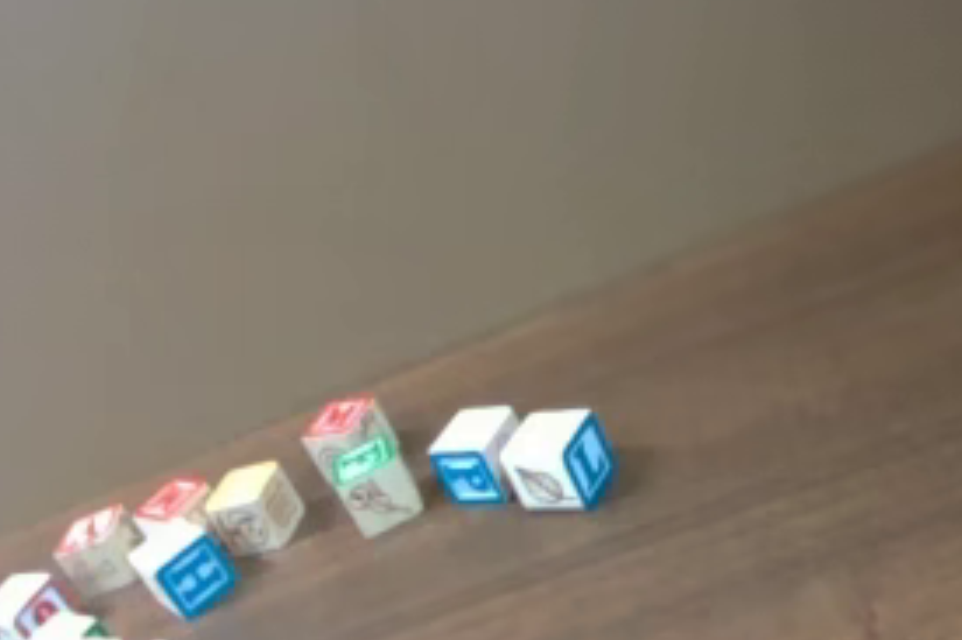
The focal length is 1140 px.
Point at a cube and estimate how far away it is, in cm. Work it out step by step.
Location: (561, 466)
Edges: (501, 459), (613, 459)
Size in pixels = 613 − 501 = 112 px
Actual size ≈ 4.5 cm
Distance from the camera = focal length × actual size / size in pixels = 1140 × 4.5 / 112 = 45.8 cm
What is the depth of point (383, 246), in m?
0.619
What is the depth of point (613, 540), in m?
0.427
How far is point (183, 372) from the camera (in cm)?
64.3
